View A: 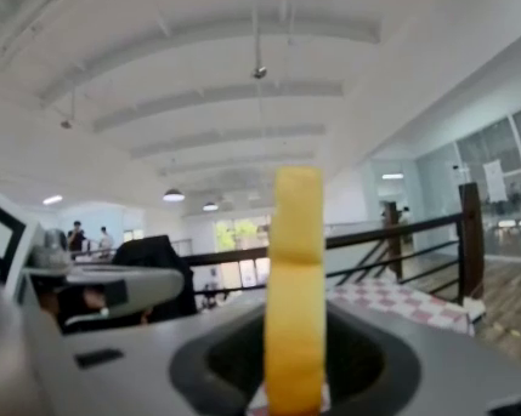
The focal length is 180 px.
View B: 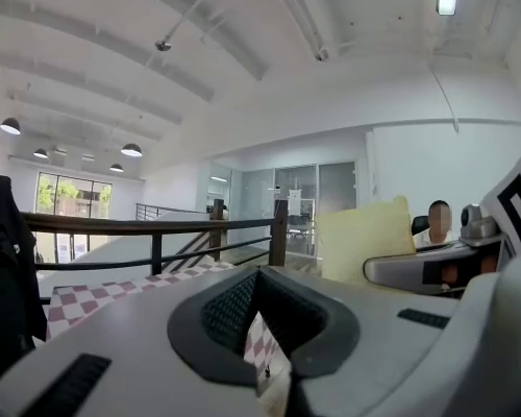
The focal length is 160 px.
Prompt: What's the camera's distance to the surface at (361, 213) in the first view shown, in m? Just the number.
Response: 3.82

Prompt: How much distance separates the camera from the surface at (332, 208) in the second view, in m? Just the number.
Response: 3.71

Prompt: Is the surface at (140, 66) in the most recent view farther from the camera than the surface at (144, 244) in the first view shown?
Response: Yes.

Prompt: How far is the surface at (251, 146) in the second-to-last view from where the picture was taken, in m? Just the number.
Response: 5.71

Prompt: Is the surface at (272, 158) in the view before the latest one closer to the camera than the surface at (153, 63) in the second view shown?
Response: No.

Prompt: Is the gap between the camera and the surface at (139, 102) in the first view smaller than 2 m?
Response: No.

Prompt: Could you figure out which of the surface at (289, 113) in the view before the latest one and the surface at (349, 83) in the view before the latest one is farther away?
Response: surface at (289, 113) in the view before the latest one

